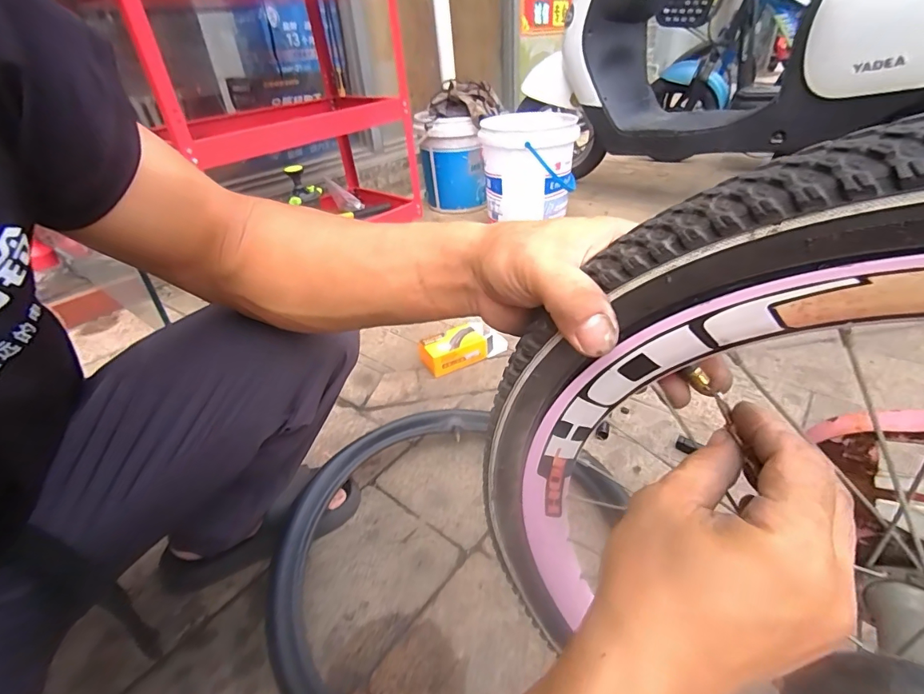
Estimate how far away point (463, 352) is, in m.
0.920
